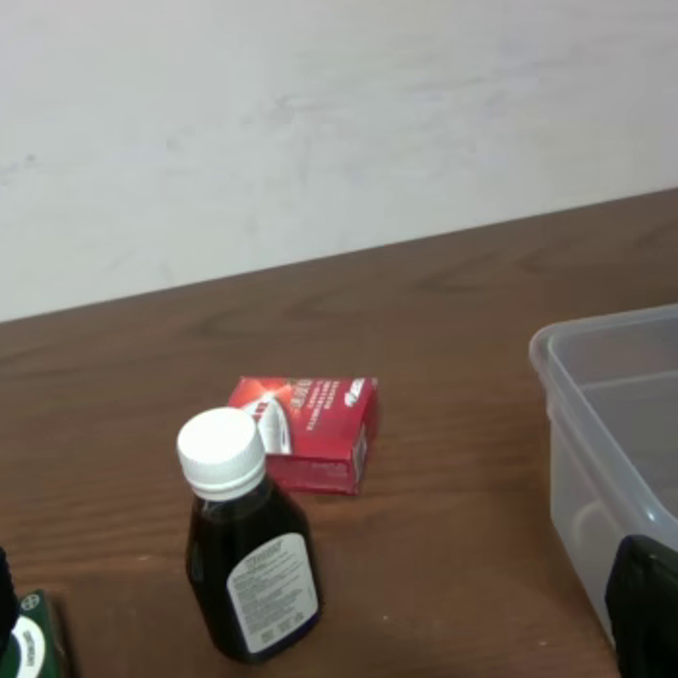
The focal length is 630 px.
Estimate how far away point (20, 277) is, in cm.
58.4
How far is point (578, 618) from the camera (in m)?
0.259
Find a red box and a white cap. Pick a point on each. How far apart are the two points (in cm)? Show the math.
Red box: pixel (314, 413), depth ≈ 35.0 cm
White cap: pixel (219, 438), depth ≈ 22.1 cm
Offset across the image ≈ 3.7 cm
Depth offset = 35.0 - 22.1 = 12.9 cm
Total distance = √(offset across the image² + depth offset²) = √(3.7² + 12.9²) = 13.4 cm
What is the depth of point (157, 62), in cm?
50.7
